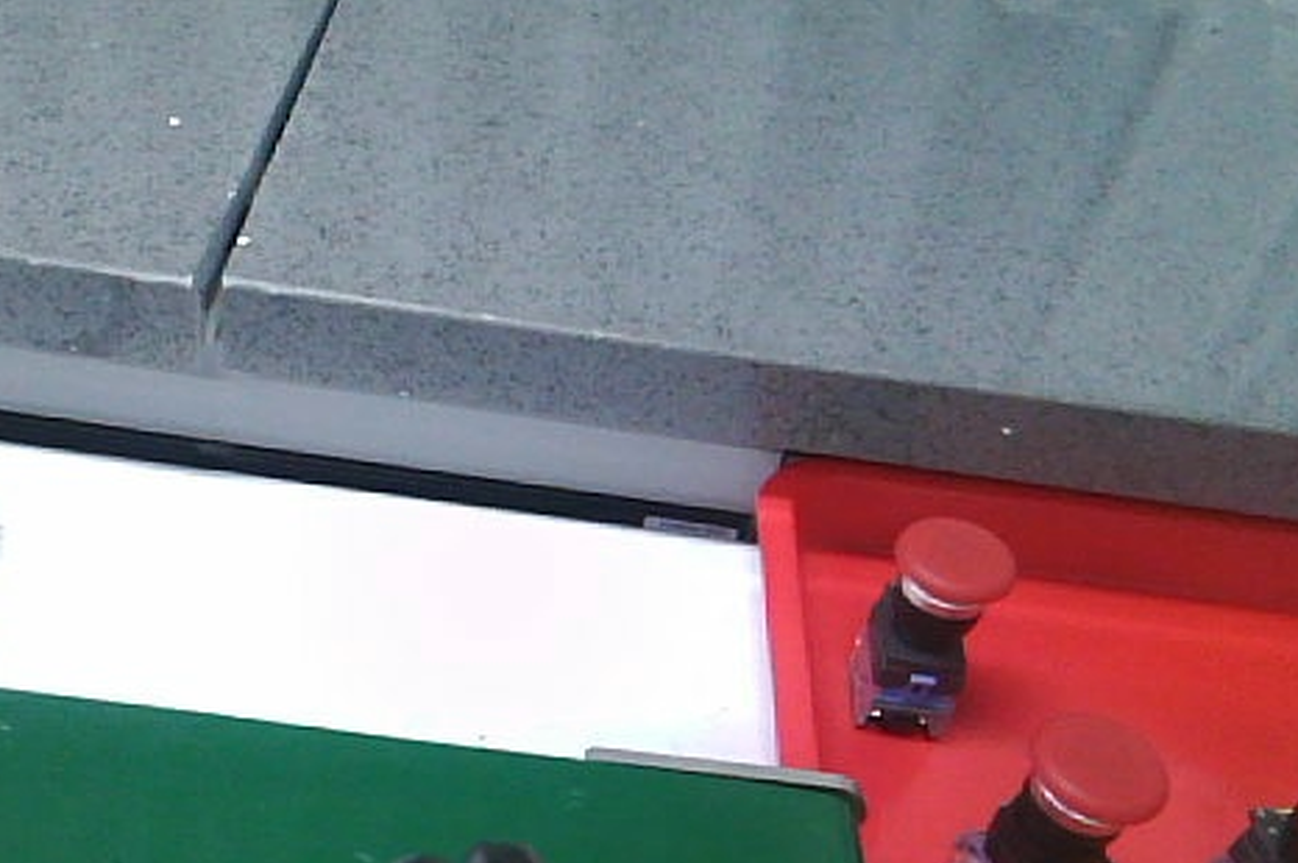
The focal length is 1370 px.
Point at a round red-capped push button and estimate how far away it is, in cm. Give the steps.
Location: (1098, 778)
Edges: (1031, 775), (1165, 775)
Span in the image = 1165 - 1031 = 134 px
Actual span: about 3.6 cm
Distance from the camera = focal length * actual span / span in the image = 1370 * 3.6 / 134 = 36.8 cm
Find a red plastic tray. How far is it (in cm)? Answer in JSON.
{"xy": [1193, 624], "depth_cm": 53.9}
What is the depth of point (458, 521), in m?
0.548
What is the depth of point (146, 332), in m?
0.501
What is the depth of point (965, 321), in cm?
50.9
